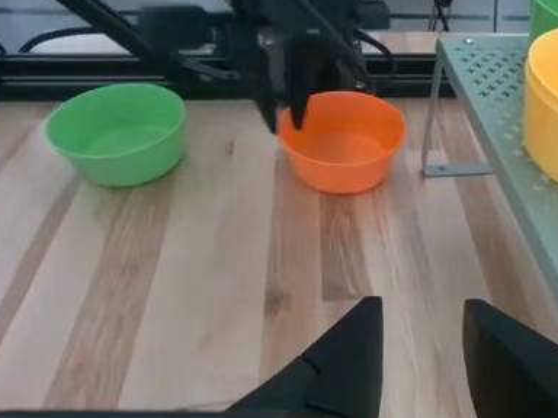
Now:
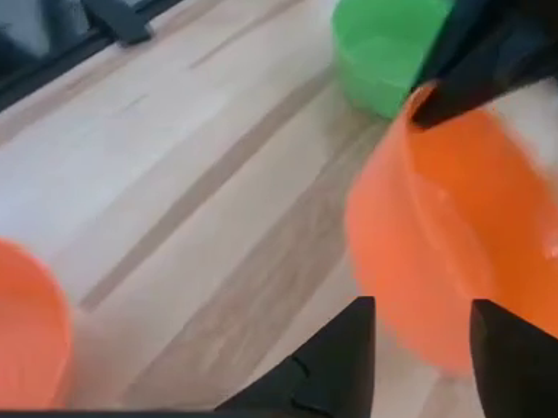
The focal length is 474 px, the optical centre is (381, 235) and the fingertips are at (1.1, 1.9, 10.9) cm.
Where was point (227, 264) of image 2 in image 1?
[59, 343]
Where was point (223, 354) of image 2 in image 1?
[88, 400]
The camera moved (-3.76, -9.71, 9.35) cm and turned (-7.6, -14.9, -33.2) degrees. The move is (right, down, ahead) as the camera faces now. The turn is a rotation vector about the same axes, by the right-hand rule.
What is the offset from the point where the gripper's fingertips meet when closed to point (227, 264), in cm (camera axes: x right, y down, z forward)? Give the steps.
In image 1: (59, 343)
Lens distortion: small
Corrected for the turn = (59, 343) rotated by (7.6, 14.9, 33.2) degrees = (221, 136)
Disparity in y = 136 - 264 = -128 px
Pixels from centre = 136 - 235 = -99 px
Depth = (focal length * move down - pixels from centre * move ahead) / disparity = (474 * (-9.71) - (-99) * 9.35) / (-128) = (-4602.54 - (-925.65)) / (-128) = -3676.89 / (-128) = 28.7 cm
Right of the camera = (x - centre x) * depth / focal length = (227 - 381) * 28.7 / 474 = -9.3 cm
Down from the camera = (y - centre y) * depth / focal length = (264 - 235) * 28.7 / 474 = 1.8 cm
Offset = (right, down, depth) - fingertips = (-9.3, 1.8, 28.7) - (1.1, 1.9, 10.9) = (-10.4, -0.1, 17.8) cm
If I closed now, would that point be between the fingertips? no
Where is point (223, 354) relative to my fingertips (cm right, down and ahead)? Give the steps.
In image 1: (88, 400)
Lens distortion: small
Corrected for the turn = (88, 400) rotated by (7.6, 14.9, 33.2) degrees = (216, 191)
Disparity in y = 191 - 354 = -163 px
Pixels from centre = 191 - 235 = -44 px
Depth = (focal length * move down - pixels from centre * move ahead) / disparity = (474 * (-9.71) - (-44) * 9.35) / (-163) = (-4602.54 - (-411.4)) / (-163) = -4191.14 / (-163) = 25.7 cm
Right of the camera = (x - centre x) * depth / focal length = (223 - 381) * 25.7 / 474 = -8.6 cm
Down from the camera = (y - centre y) * depth / focal length = (354 - 235) * 25.7 / 474 = 6.5 cm
Offset = (right, down, depth) - fingertips = (-8.6, 6.5, 25.7) - (1.1, 1.9, 10.9) = (-9.7, 4.6, 14.8) cm
If I closed now, would that point be between the fingertips? no
